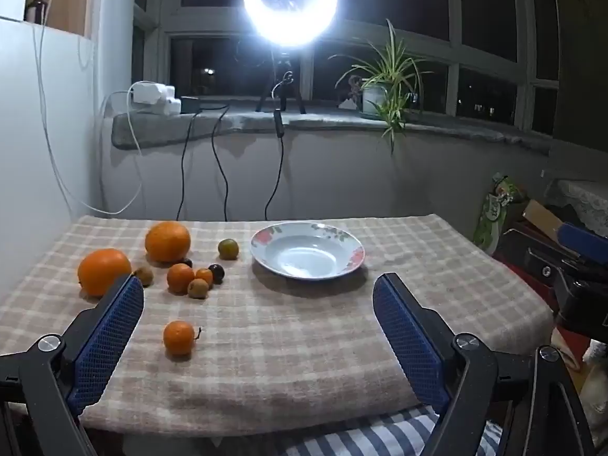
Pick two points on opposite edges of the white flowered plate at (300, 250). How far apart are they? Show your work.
Actual size ≈ 17.5 cm
Edges: (251, 251), (364, 251)
Size in pixels = 364 − 251 = 113 px
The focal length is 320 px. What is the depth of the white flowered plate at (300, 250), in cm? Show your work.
Distance from the camera = focal length × actual size / size in pixels = 320 × 17.5 / 113 = 49.6 cm
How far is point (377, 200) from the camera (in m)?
0.861
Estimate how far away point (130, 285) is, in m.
0.103
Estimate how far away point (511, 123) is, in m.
1.644
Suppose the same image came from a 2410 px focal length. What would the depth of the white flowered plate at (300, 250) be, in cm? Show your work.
Distance from the camera = focal length × actual size / size in pixels = 2410 × 17.5 / 113 = 373.2 cm
